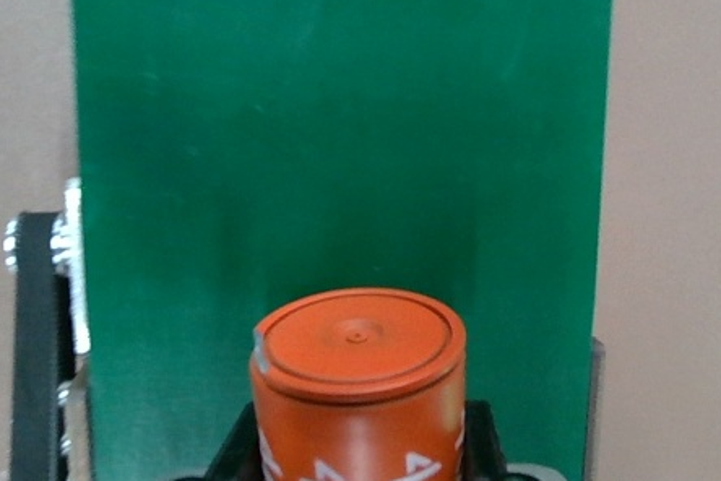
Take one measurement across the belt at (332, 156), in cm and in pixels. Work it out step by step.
True size ≈ 14.4 cm
Edges: (80, 156), (603, 156)
Apparent size = 603 − 80 = 523 px
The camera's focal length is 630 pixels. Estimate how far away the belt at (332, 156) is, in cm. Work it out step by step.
Distance = focal length × true size / apparent size = 630 × 14.4 / 523 = 17.3 cm
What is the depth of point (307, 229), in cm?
17.7
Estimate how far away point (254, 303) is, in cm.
17.7
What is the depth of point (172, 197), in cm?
16.8
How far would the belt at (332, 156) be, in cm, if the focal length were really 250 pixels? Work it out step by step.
Distance = focal length × true size / apparent size = 250 × 14.4 / 523 = 6.9 cm
